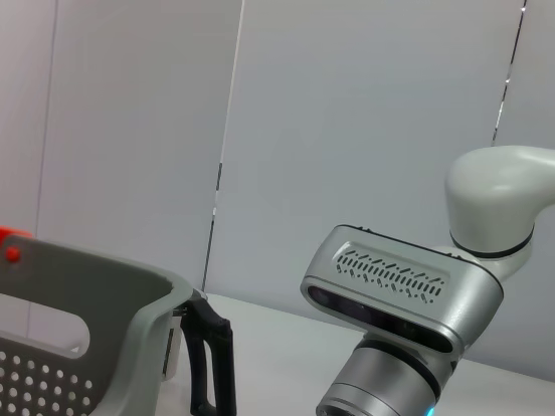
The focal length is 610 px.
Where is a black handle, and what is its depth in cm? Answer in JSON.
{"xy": [202, 326], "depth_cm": 51.3}
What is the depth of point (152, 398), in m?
0.301
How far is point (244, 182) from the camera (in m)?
0.932
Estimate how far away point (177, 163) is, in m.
0.813
